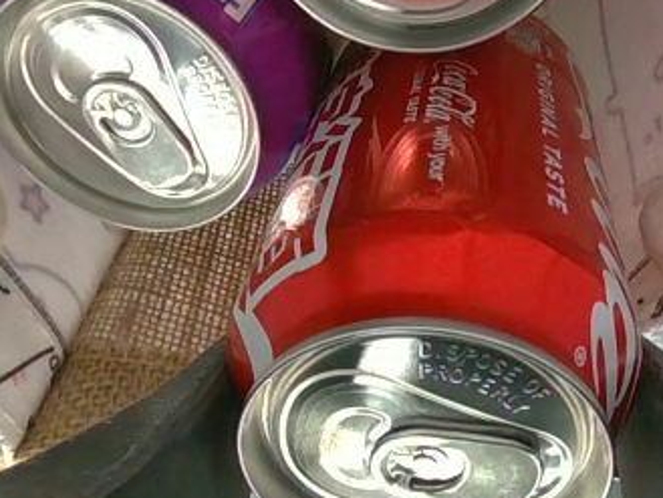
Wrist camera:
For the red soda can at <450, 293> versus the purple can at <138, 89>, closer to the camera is the red soda can.
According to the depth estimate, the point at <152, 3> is 14.1 centimetres from the camera.
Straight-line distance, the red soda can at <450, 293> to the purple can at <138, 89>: 8.0 centimetres.
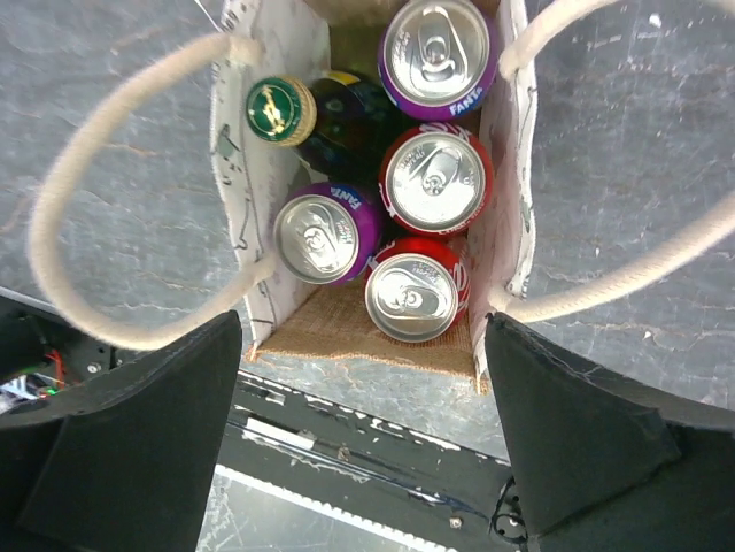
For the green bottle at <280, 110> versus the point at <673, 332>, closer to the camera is the green bottle at <280, 110>.
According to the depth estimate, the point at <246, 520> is 48.1 centimetres from the camera.
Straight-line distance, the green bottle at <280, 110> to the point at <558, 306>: 13.8 centimetres.
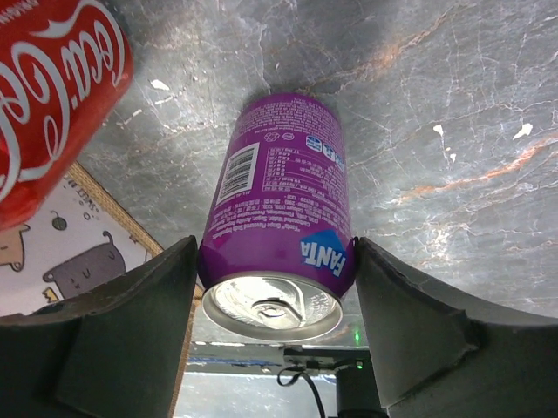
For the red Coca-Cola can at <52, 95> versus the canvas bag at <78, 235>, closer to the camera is the red Coca-Cola can.
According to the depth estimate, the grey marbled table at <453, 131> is 19.6 centimetres from the camera.
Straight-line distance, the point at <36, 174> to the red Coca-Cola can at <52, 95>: 2.9 centimetres.
